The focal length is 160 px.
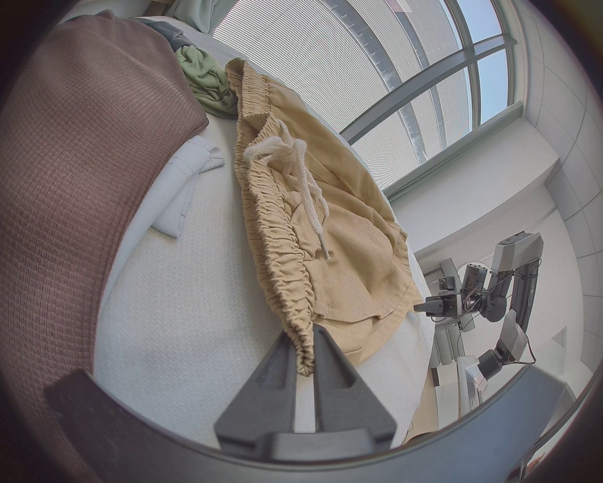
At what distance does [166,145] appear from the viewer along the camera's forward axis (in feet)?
0.217

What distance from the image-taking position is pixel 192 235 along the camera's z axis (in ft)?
0.263

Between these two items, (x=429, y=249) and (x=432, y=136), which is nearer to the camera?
(x=432, y=136)

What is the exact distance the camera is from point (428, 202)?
1.624 m

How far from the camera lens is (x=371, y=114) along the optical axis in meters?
1.105

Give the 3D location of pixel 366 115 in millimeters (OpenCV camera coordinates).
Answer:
(570, -1096, 1129)

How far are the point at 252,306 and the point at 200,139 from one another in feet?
0.412

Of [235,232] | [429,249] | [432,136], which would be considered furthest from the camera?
[429,249]

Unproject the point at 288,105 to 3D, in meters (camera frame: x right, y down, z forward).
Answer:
(-0.013, -0.139, 0.135)

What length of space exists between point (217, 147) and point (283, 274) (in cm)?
11.4

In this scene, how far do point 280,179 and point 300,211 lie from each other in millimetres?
35

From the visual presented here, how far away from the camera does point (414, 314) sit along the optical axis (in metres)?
0.335

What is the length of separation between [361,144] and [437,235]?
134.3 cm

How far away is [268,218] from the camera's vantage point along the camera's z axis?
92 millimetres

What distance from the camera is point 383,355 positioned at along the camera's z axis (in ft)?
0.529

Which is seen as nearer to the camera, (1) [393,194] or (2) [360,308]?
(2) [360,308]

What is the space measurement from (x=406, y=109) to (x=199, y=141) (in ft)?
5.673

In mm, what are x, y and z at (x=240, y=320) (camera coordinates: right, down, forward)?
(-32, 42, 78)

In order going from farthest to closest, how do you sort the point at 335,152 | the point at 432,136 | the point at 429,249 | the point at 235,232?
the point at 429,249, the point at 432,136, the point at 335,152, the point at 235,232

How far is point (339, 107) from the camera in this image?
1.073m

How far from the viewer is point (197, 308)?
0.066 metres

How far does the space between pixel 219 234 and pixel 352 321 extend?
0.390 ft

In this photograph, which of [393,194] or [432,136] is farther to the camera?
[393,194]
